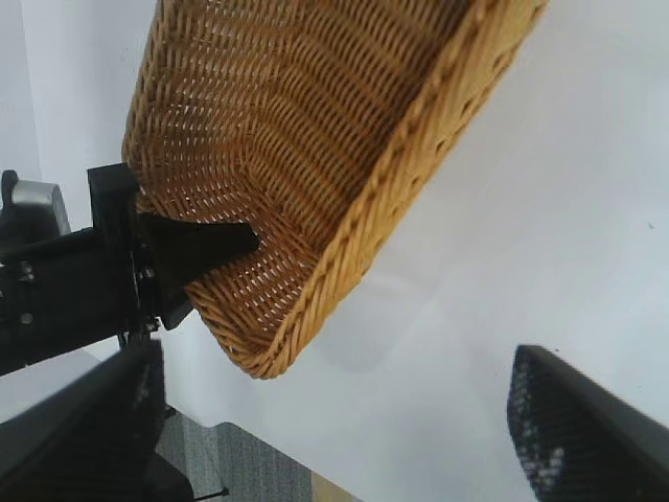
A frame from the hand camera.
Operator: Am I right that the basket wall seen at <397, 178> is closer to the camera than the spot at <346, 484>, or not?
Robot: Yes
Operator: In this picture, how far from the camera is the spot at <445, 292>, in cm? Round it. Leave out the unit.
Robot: 29
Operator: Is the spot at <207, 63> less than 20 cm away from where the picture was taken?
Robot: No
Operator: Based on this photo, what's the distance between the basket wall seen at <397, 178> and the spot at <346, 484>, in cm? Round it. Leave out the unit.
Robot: 26
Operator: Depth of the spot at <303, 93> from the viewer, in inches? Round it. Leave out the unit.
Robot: 13
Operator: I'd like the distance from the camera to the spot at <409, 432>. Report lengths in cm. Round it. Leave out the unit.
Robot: 33
